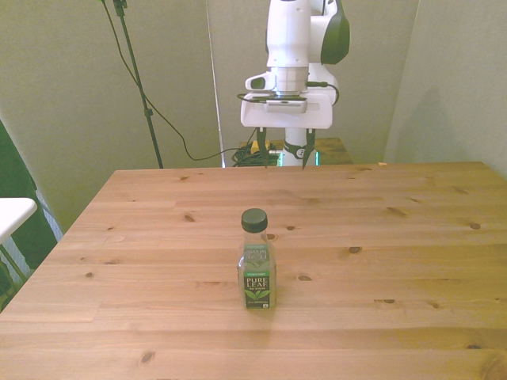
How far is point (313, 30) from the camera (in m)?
0.656
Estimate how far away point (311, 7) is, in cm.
78.8
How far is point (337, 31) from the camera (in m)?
0.646
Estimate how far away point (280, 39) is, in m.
0.597
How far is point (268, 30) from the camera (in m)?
0.613
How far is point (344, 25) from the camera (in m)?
0.655
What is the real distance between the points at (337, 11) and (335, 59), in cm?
11.7
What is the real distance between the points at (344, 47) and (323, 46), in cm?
4.5
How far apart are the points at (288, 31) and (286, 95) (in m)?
0.119
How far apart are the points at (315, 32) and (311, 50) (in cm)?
3.6
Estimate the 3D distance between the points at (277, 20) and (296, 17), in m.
0.036
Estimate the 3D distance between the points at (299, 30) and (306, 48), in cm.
3.9
